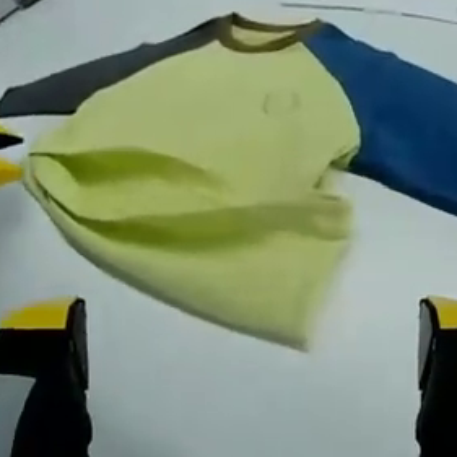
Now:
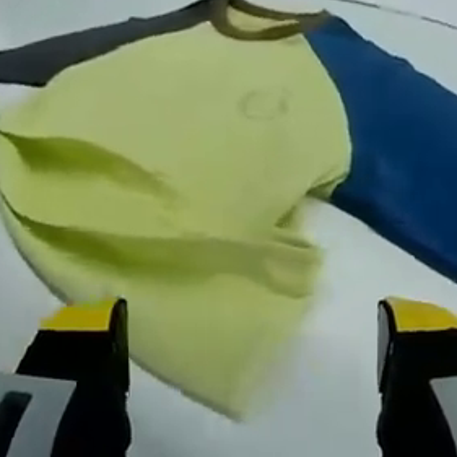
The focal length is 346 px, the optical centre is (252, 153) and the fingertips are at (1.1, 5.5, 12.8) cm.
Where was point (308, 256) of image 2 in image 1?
[342, 207]
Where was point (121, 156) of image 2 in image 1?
[167, 156]
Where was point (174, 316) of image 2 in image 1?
[234, 273]
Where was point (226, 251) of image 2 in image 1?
[276, 213]
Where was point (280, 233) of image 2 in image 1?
[318, 192]
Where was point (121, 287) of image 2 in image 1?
[183, 259]
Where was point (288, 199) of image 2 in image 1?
[315, 171]
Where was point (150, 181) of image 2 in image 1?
[197, 173]
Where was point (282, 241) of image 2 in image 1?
[321, 198]
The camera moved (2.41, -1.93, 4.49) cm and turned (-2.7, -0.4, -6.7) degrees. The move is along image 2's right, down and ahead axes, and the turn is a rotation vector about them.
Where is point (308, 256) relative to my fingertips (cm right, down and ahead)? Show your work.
Match in image 1: (342, 207)
Lens distortion: small
With the camera's turn undone = (342, 207) rotated by (2.7, 0.4, 6.7) degrees = (338, 201)
Shift in y = 201 - 256 = -55 px
Pixels from centre = 201 - 153 = 48 px
Depth = (focal length * move down - pixels from centre * move ahead) / shift = (346 * (-1.93) - 48 * 4.49) / (-55) = (-667.78 - 215.52) / (-55) = -883.3 / (-55) = 16.1 cm
Right of the camera ~ 2.7 cm
Down from the camera ~ 5.0 cm
Offset = (right, down, depth) - fingertips = (2.7, 5.0, 16.1) - (1.1, 5.5, 12.8) = (1.6, -0.5, 3.3) cm
Would the fingertips close on that exact spot? no
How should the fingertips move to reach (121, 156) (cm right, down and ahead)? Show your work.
Match in image 1: (167, 156)
Lens distortion: too large to triangulate
Depth ~ 22.9 cm
Right of the camera ~ -9.1 cm
Down from the camera ~ 0.3 cm
Offset = (right, down, depth) - fingertips = (-9.1, 0.3, 22.9) - (1.1, 5.5, 12.8) = (-10.2, -5.2, 10.1) cm
Would the fingertips close on that exact spot? no
